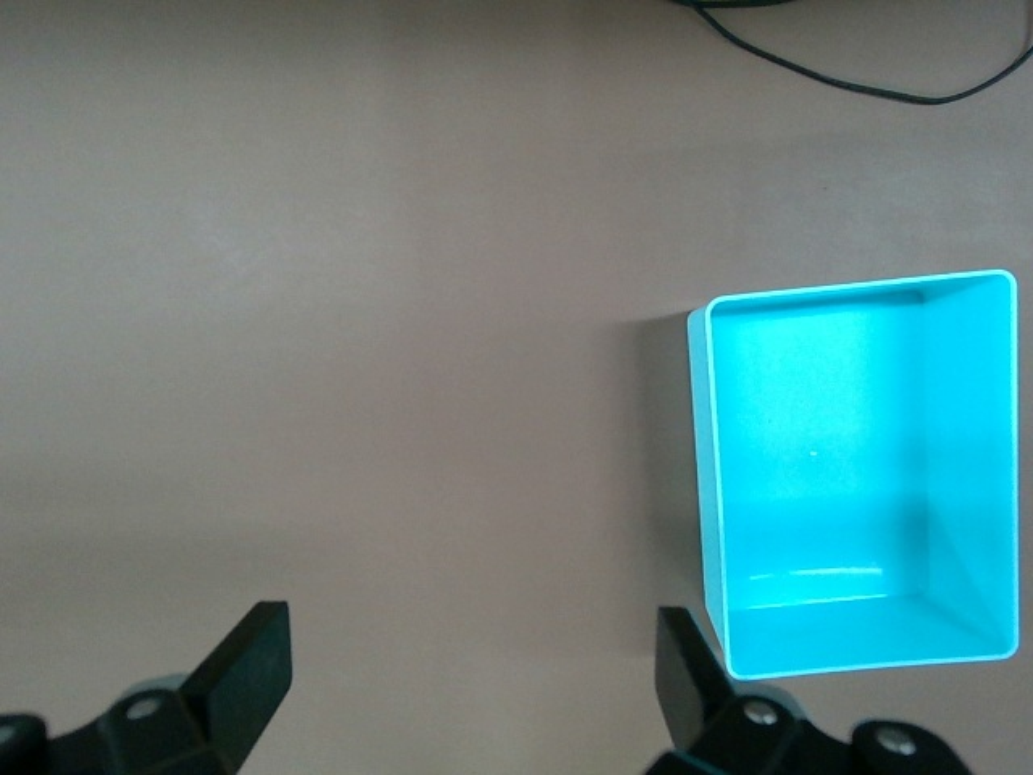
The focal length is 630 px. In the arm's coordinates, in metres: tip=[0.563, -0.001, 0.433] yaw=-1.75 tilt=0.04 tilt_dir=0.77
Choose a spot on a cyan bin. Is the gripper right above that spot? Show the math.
Cyan bin: pixel (709, 469)
Where the gripper would land: (520, 411)
Error right in the picture ≈ 0.164 m
Error up in the picture ≈ -0.046 m
Picture right, in the arm's axes = (cos(yaw), sin(yaw)) = (cos(-1.75), sin(-1.75)) = (-0.178, -0.984)
Picture up, in the arm's axes = (-sin(yaw), cos(yaw)) = (0.984, -0.178)
Move = error right · picture right + error up · picture up = 0.164 · (-0.178, -0.984) + (-0.046) · (0.984, -0.178) = (-0.074, -0.153) m
Goal = tip + move = (0.563, -0.001) + (-0.074, -0.153) = (0.489, -0.154) m
Length of the move = √((-0.074)² + (-0.153)²) = 0.170 m
Lined up (within 0.02 m)? 0.170 ≥ 0.02, so no
